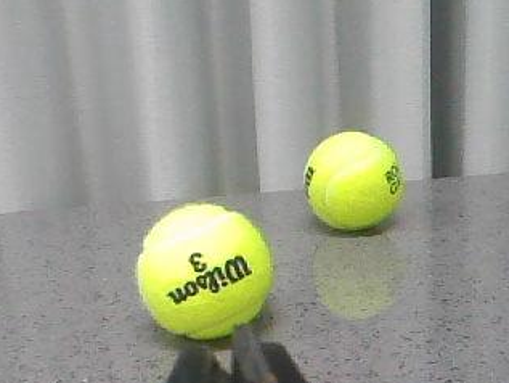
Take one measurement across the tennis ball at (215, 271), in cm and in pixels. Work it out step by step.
Physical size ≈ 6.7 cm
Endpoints: (137, 271), (272, 271)
Apparent size = 272 - 137 = 135 px
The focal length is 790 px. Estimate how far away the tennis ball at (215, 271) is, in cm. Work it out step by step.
Depth = focal length × physical size / apparent size = 790 × 6.7 / 135 = 39.2 cm
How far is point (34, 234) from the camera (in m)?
0.615
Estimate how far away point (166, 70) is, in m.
0.637
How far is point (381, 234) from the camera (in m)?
0.540
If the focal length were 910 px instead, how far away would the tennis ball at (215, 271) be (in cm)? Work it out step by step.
Depth = focal length × physical size / apparent size = 910 × 6.7 / 135 = 45.2 cm
